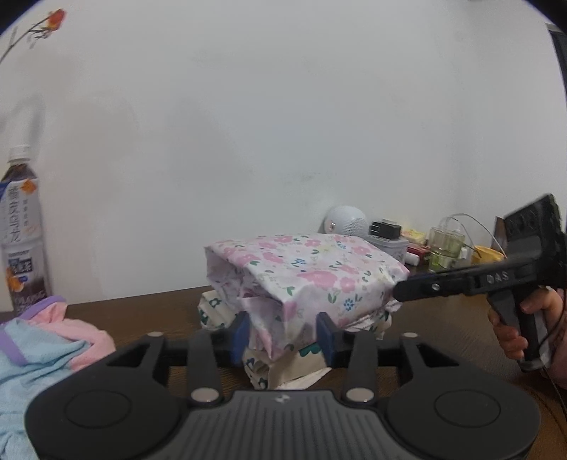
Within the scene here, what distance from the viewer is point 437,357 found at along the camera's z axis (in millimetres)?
75

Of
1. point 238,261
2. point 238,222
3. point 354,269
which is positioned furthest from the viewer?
point 238,222

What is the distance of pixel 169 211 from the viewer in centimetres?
35.1

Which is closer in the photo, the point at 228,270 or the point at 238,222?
the point at 228,270

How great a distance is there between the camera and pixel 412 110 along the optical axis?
61.3 centimetres

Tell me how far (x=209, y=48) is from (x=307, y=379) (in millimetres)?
460

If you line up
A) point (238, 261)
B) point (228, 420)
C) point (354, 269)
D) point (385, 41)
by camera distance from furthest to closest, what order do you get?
1. point (385, 41)
2. point (354, 269)
3. point (238, 261)
4. point (228, 420)

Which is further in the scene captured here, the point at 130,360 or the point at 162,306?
the point at 162,306

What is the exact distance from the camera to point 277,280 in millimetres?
176

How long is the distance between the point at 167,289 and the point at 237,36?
43.2cm

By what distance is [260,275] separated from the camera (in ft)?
0.581

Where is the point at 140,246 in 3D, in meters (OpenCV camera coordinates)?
(-0.206, -0.013, 0.339)

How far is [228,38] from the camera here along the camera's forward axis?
0.311 meters

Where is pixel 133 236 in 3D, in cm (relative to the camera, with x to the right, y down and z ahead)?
(-21.4, -2.7, 32.9)

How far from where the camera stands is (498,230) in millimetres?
1008

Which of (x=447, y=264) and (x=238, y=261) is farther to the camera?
(x=447, y=264)

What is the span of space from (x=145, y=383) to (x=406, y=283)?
218 mm

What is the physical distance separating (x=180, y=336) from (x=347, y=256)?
7.65 inches

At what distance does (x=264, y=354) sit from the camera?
183 mm

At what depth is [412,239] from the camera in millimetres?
660

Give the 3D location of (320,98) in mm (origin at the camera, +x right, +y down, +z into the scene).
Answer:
(71, -306, 441)

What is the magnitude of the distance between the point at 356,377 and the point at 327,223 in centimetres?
44.9

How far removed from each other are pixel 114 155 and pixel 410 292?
0.386 meters
